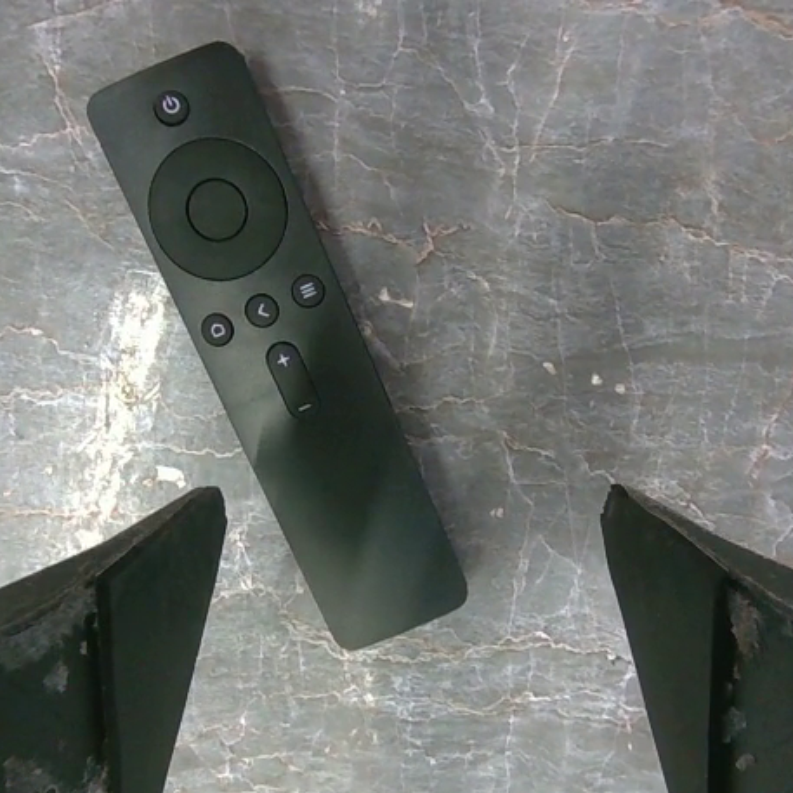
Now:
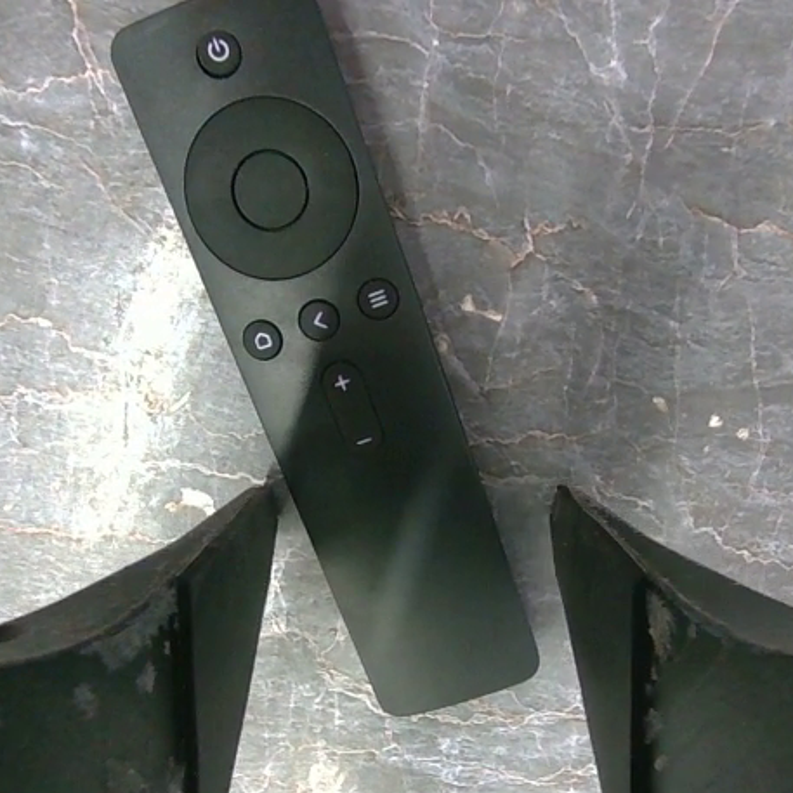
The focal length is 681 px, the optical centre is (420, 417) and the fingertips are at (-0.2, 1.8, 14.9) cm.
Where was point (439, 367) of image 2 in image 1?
[365, 348]
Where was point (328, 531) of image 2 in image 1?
[281, 489]
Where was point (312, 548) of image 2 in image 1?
[271, 511]
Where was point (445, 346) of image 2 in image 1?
[368, 330]
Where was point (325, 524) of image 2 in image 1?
[277, 483]
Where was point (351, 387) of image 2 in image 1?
[291, 364]
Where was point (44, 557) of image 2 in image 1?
[39, 536]
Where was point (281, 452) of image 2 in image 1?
[237, 424]
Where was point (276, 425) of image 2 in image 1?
[231, 400]
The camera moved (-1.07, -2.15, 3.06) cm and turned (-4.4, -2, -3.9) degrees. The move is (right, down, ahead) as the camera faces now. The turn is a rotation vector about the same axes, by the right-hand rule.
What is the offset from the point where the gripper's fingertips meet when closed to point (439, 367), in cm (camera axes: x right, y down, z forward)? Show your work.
In image 1: (365, 348)
Lens distortion: small
With the camera's turn undone = (365, 348) rotated by (4.4, 2, 3.9) degrees = (395, 292)
Parallax in y = 292 - 367 = -75 px
Pixels from centre = 292 - 417 = -125 px
Depth = (focal length · move down - pixels from centre · move ahead) / parallax = (681 · (-2.15) - (-125) · 3.06) / (-75) = (-1464.15 - (-382.5)) / (-75) = -1081.65 / (-75) = 14.4 cm
Right of the camera = (x - centre x) · depth / focal length = (439 - 420) · 14.4 / 681 = 0.4 cm
Down from the camera = (y - centre y) · depth / focal length = (367 - 417) · 14.4 / 681 = -1.1 cm
From the fingertips = (right, down, depth) - fingertips = (0.4, -1.1, 14.4) - (-0.2, 1.8, 14.9) = (0.6, -2.9, -0.5) cm
Between the fingers? no
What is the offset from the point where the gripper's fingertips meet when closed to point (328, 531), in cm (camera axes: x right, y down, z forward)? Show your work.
In image 1: (281, 489)
Lens distortion: small
With the camera's turn undone = (281, 489) rotated by (4.4, 2, 3.9) degrees = (303, 427)
Parallax in y = 427 - 531 = -104 px
Pixels from centre = 427 - 417 = 10 px
Depth = (focal length · move down - pixels from centre · move ahead) / parallax = (681 · (-2.15) - 10 · 3.06) / (-104) = (-1464.15 - 30.6) / (-104) = -1494.75 / (-104) = 14.4 cm
Right of the camera = (x - centre x) · depth / focal length = (328 - 420) · 14.4 / 681 = -1.9 cm
Down from the camera = (y - centre y) · depth / focal length = (531 - 417) · 14.4 / 681 = 2.4 cm
From the fingertips = (right, down, depth) - fingertips = (-1.9, 2.4, 14.4) - (-0.2, 1.8, 14.9) = (-1.7, 0.6, -0.5) cm
Between the fingers? yes
